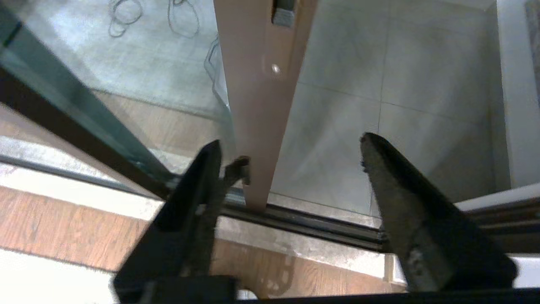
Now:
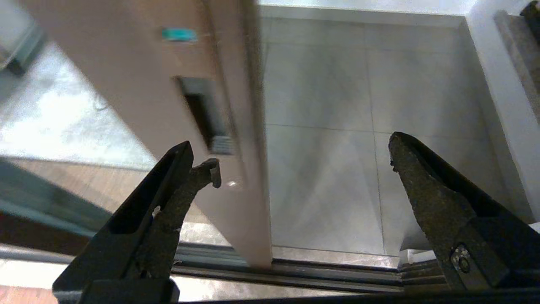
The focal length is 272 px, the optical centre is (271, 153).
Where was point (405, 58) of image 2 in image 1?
[426, 34]
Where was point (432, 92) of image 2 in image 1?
[445, 72]
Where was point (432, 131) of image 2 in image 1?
[437, 110]
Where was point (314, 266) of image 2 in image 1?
[304, 215]
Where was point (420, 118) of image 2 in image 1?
[428, 95]
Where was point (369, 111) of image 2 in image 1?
[381, 80]
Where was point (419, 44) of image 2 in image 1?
[443, 21]
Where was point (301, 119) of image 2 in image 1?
[313, 78]
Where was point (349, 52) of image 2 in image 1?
[372, 19]
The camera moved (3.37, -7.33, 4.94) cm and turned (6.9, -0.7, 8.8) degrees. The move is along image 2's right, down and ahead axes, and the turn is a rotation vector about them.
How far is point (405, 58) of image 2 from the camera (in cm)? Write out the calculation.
In image 1: (426, 34)
Lens distortion: small
Corrected for the turn = (426, 34) rotated by (-6.9, 0.7, -8.8) degrees = (406, 49)
Shift in y = 49 - 58 = -9 px, too small to triangulate
Estimated depth ≈ 141.0 cm
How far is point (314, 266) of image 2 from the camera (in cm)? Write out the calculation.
In image 1: (304, 215)
Lens distortion: small
Corrected for the turn = (304, 215) rotated by (-6.9, 0.7, -8.8) degrees = (321, 244)
Shift in y = 244 - 266 = -22 px
Pixels from centre = 244 - 153 = 91 px
Depth = (focal length · move down - pixels from centre · move ahead) / shift = (272 · (-7.33) - 91 · 4.94) / (-22) = (-1993.76 - 449.54) / (-22) = -2443.3 / (-22) = 111.1 cm
